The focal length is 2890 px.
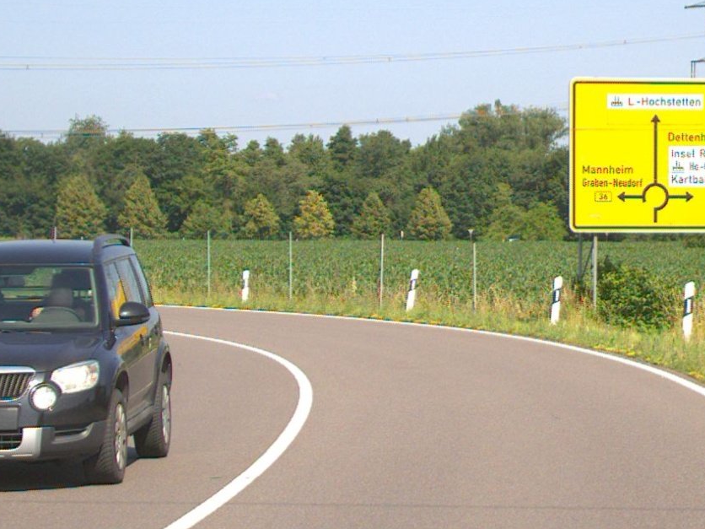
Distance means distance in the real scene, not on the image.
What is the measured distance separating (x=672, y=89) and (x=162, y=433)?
30276mm

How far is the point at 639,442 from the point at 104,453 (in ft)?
14.3

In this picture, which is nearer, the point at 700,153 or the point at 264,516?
the point at 264,516

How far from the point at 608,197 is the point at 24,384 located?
30705 mm

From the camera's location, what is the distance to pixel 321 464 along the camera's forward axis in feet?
67.2

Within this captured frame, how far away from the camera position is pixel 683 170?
49648mm

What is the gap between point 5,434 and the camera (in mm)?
19567

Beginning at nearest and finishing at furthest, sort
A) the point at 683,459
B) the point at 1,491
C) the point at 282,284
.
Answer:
the point at 1,491, the point at 683,459, the point at 282,284

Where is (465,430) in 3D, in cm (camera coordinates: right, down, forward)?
(94, 137, 2400)

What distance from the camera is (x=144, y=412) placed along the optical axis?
19742mm

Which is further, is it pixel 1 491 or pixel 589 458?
pixel 589 458

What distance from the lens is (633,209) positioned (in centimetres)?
4949

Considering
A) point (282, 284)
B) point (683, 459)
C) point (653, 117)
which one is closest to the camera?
point (683, 459)

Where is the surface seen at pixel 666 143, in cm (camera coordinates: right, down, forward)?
(540, -207, 4956)

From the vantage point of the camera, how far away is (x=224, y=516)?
16.5 metres

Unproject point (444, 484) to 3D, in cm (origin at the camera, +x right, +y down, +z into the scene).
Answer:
(60, 141, 1864)

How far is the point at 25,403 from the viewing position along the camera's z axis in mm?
19576

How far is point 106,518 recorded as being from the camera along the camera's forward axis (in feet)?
54.1

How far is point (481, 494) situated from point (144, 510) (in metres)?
2.19

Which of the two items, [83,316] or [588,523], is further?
[83,316]

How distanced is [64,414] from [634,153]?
3092 centimetres

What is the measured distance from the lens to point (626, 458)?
20.3 metres

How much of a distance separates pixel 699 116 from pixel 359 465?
30.1 m
